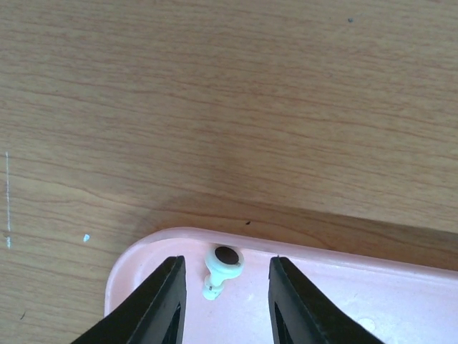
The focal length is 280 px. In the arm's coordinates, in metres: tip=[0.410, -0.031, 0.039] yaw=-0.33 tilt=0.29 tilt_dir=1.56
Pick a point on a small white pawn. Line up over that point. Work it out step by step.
Small white pawn: pixel (225, 261)
Spot straight below the gripper: (231, 260)
Gap right in the image ≈ -0.002 m
Gap up in the image ≈ -0.001 m
Image right, in the arm's axes = (cos(yaw), sin(yaw)) = (cos(-0.33), sin(-0.33)) = (0.946, -0.324)
Image up, in the arm's axes = (-sin(yaw), cos(yaw)) = (0.324, 0.946)
Move = gap right × image right + gap up × image up = -0.002 × (0.946, -0.324) + (-0.001) × (0.324, 0.946) = (-0.002, 0.000) m
Goal = tip + move = (0.410, -0.031) + (-0.002, 0.000) = (0.408, -0.031) m
Distance to move = √((-0.002)² + 0.000²) = 0.002 m
Already lined up (within 0.02 m)? 0.002 < 0.02, so yes
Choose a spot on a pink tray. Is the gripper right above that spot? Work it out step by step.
Pink tray: pixel (406, 302)
Spot straight below the gripper: (231, 260)
Gap right in the image ≈ 0.071 m
Gap up in the image ≈ -0.021 m
Image right, in the arm's axes = (cos(yaw), sin(yaw)) = (cos(-0.33), sin(-0.33)) = (0.946, -0.324)
Image up, in the arm's axes = (-sin(yaw), cos(yaw)) = (0.324, 0.946)
Move = gap right × image right + gap up × image up = 0.071 × (0.946, -0.324) + (-0.021) × (0.324, 0.946) = (0.060, -0.043) m
Goal = tip + move = (0.410, -0.031) + (0.060, -0.043) = (0.470, -0.074) m
Distance to move = √(0.060² + (-0.043)²) = 0.074 m
Lined up (within 0.02 m)? 0.074 ≥ 0.02, so no
